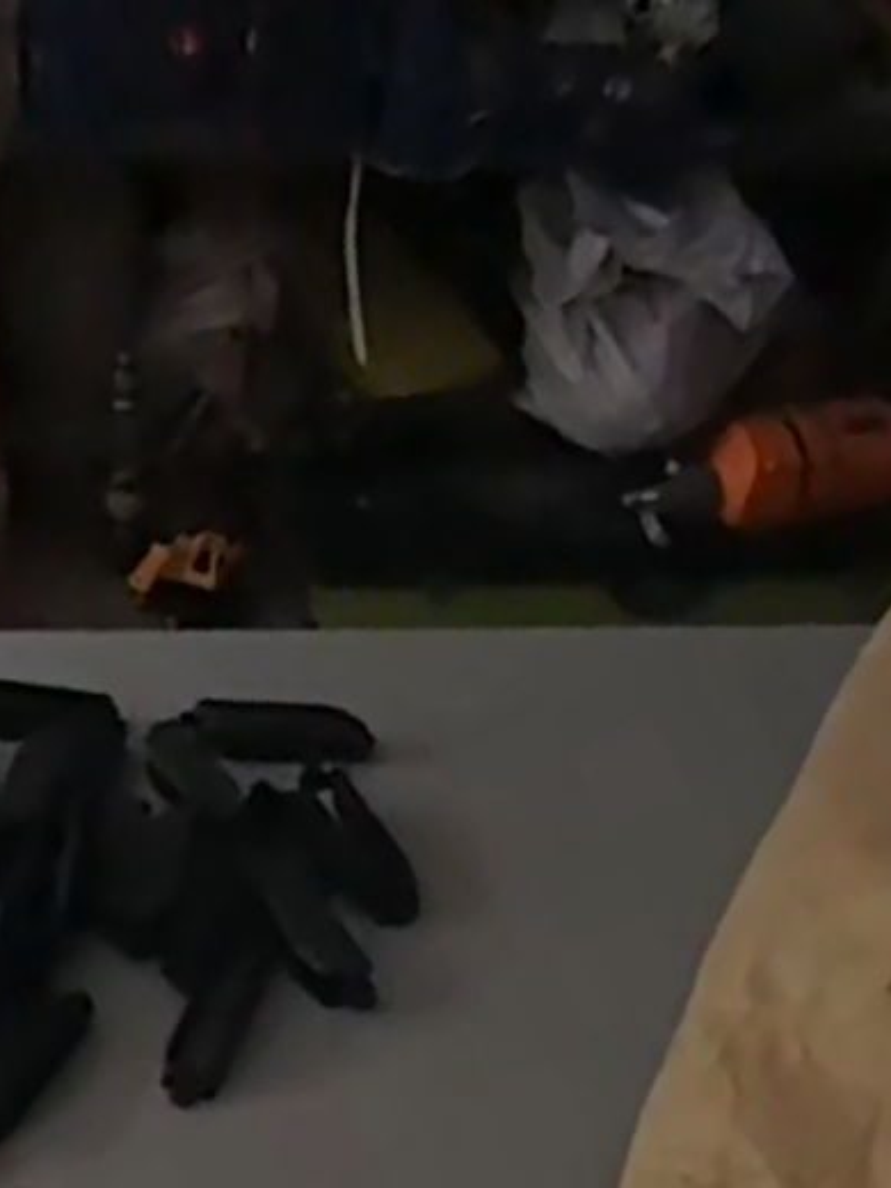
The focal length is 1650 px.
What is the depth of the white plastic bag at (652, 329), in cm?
179.7
